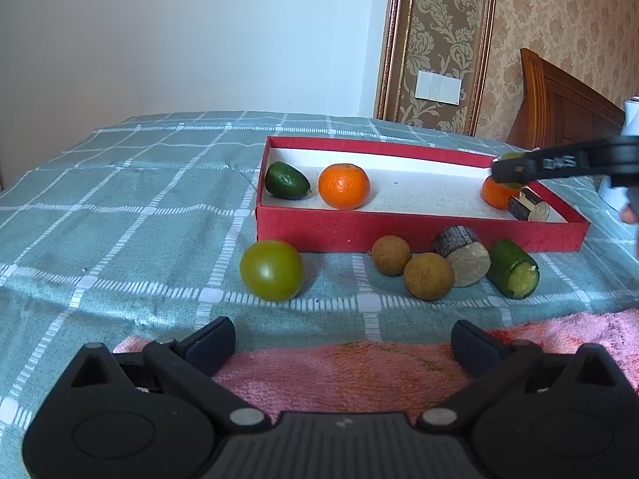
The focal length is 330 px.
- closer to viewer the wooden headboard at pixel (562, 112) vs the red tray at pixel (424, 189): the red tray
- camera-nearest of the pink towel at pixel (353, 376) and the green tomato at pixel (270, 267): the pink towel
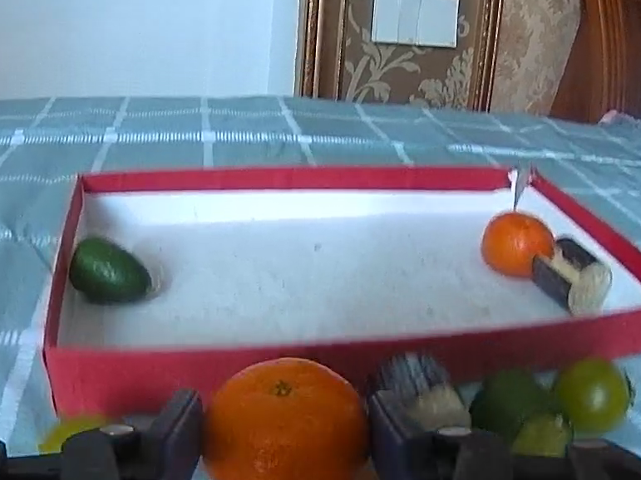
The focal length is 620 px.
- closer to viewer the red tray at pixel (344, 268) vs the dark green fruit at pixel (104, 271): the dark green fruit
